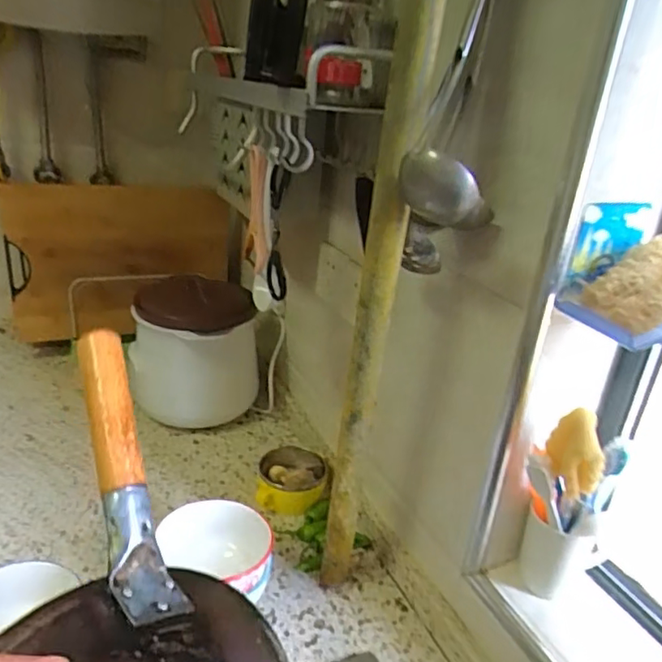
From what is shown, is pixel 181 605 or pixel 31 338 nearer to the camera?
pixel 181 605

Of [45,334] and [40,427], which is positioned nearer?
[40,427]

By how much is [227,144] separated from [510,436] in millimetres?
577

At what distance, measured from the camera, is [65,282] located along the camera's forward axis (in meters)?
1.054

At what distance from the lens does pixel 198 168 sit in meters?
1.270

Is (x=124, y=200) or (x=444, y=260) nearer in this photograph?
(x=444, y=260)

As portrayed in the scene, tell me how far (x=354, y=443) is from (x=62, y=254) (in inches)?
28.57

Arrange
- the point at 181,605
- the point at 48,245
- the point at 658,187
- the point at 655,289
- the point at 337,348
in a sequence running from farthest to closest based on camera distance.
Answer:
the point at 48,245 → the point at 337,348 → the point at 658,187 → the point at 655,289 → the point at 181,605

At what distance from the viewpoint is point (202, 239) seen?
1.107m

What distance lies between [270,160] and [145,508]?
0.386 m

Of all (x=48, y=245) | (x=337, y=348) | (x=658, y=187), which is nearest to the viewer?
(x=658, y=187)

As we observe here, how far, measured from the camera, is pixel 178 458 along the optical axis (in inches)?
34.83

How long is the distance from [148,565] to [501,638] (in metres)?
0.376

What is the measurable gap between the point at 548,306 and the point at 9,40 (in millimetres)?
974

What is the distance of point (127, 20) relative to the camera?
92.3 cm

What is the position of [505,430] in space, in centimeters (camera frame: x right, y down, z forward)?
(16.6, 9.4, 54.6)

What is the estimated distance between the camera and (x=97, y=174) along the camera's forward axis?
111.5cm

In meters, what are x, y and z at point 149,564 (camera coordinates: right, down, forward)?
(-0.119, 0.153, 0.377)

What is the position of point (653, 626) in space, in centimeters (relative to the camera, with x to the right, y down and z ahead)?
(30.2, 27.7, 53.9)

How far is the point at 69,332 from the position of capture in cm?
110.0

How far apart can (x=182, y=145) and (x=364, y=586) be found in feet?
3.099

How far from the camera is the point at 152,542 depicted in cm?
38.2

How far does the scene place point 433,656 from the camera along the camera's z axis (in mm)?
617
